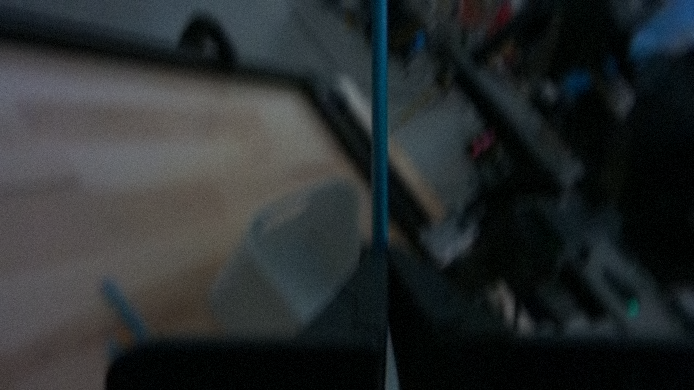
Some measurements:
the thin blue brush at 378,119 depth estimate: 10.6 centimetres.
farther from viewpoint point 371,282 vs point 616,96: Point 616,96.
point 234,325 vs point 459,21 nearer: Point 234,325.
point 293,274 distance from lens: 31.4 centimetres.
